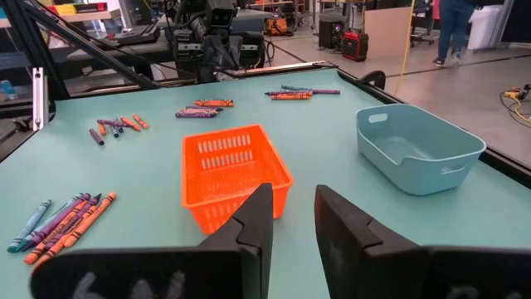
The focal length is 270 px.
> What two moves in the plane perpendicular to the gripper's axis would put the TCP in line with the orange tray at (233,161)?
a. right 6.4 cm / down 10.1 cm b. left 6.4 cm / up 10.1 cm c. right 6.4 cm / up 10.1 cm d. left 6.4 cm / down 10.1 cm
d
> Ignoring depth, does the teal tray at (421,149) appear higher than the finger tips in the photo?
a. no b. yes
b
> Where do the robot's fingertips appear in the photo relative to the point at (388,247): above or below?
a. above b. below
a
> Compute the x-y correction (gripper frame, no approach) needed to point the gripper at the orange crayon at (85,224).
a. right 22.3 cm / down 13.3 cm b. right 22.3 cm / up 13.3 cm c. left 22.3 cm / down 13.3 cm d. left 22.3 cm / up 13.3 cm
c
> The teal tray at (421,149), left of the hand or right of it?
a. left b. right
b
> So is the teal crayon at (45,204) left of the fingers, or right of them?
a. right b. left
b
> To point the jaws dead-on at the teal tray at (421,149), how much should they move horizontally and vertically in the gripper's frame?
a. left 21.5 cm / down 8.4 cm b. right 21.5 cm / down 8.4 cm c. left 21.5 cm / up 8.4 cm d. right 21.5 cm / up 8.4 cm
b
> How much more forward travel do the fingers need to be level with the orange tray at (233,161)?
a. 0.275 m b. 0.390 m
a
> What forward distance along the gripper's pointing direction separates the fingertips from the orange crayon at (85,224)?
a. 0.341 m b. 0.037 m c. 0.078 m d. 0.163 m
d
